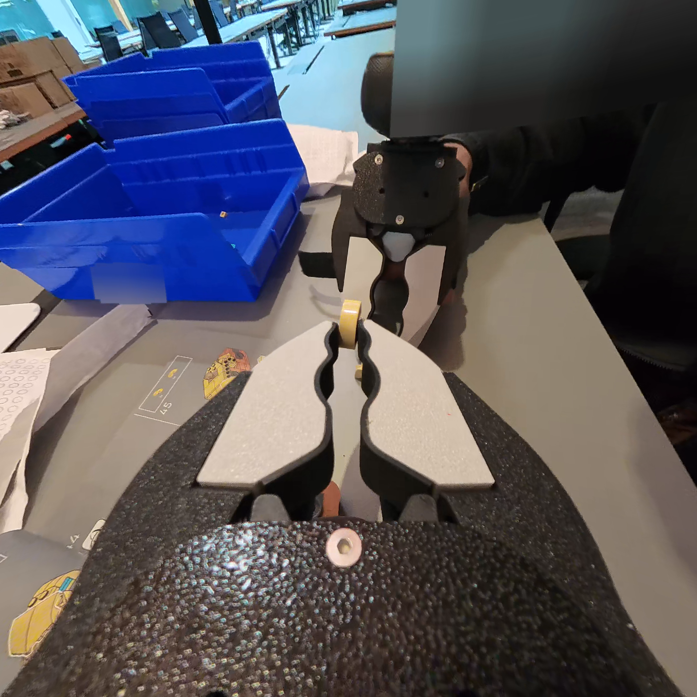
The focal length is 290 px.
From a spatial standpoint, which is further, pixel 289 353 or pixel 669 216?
pixel 669 216

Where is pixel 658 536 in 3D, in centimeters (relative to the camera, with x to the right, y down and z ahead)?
(16.0, 9.7, 15.1)

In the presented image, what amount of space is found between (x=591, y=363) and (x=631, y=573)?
0.127 meters

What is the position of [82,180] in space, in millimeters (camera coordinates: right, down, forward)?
(-349, -220, 383)

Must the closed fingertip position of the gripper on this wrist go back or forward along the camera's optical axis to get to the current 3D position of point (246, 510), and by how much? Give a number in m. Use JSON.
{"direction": "back", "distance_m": 0.083}

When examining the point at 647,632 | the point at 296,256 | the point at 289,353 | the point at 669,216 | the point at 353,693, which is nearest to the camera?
the point at 353,693

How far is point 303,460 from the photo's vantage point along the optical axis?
6.7 cm

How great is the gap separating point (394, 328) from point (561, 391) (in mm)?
130

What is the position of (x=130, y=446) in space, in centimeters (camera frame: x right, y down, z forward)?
(-16.5, 7.4, 22.1)

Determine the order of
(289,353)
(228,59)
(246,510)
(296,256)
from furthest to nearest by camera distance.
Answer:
(228,59) → (296,256) → (289,353) → (246,510)

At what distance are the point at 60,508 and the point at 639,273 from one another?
45.5 centimetres

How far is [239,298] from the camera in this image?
30.4 centimetres

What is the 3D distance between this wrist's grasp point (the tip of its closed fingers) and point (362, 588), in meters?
0.109

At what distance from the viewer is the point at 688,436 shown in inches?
7.35

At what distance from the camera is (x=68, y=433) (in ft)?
0.788

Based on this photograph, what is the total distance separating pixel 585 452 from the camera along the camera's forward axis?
0.587ft

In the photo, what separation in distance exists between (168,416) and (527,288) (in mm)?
328

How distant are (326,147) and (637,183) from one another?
364mm

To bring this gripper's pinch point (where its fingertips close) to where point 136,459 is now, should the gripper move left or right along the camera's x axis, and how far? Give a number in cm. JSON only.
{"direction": "left", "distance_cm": 15.5}

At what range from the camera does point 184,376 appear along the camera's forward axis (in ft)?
0.843

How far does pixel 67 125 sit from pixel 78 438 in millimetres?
2246

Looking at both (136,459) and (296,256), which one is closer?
(136,459)

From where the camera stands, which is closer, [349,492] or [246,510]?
[246,510]

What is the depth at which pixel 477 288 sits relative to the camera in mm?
276

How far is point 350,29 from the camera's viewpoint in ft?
8.523

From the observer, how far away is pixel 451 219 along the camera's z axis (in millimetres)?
200

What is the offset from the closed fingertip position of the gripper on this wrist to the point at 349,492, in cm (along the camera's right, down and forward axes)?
(0.1, 10.1, 4.1)
